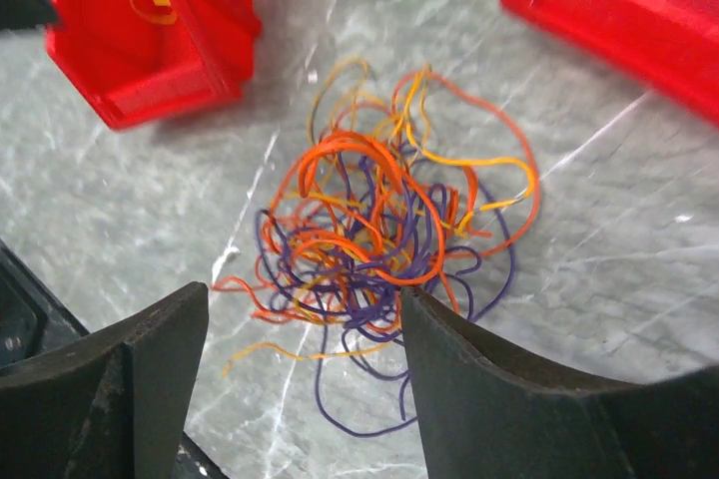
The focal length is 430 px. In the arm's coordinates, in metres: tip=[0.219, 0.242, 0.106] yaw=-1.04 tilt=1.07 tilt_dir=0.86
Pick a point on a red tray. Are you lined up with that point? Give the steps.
Red tray: at (664, 37)
Where the gripper would land if lowered vertically: (400, 289)
Gap right in the picture ≈ 0.114 m
Gap up in the picture ≈ 0.090 m
Picture right, in the arm's axes = (cos(yaw), sin(yaw)) = (cos(-1.04), sin(-1.04)) = (0.506, -0.862)
Picture up, in the arm's axes = (-sin(yaw), cos(yaw)) = (0.862, 0.506)
Move = gap right × picture right + gap up × picture up = 0.114 × (0.506, -0.862) + 0.090 × (0.862, 0.506) = (0.135, -0.053) m
Target = tip + move = (0.219, 0.242) + (0.135, -0.053) = (0.354, 0.189) m
Distance to move = √(0.135² + (-0.053)²) = 0.145 m
Lined up (within 0.02 m)? 0.145 ≥ 0.02, so no
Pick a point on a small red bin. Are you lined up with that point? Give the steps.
Small red bin: at (153, 55)
Where the gripper would land if lowered vertically: (400, 289)
Gap right in the picture ≈ -0.199 m
Gap up in the picture ≈ 0.185 m
Picture right, in the arm's axes = (cos(yaw), sin(yaw)) = (cos(-1.04), sin(-1.04)) = (0.506, -0.862)
Picture up, in the arm's axes = (-sin(yaw), cos(yaw)) = (0.862, 0.506)
Move = gap right × picture right + gap up × picture up = -0.199 × (0.506, -0.862) + 0.185 × (0.862, 0.506) = (0.059, 0.265) m
Target = tip + move = (0.219, 0.242) + (0.059, 0.265) = (0.278, 0.507) m
Distance to move = √(0.059² + 0.265²) = 0.271 m
Lined up (within 0.02 m)? 0.271 ≥ 0.02, so no
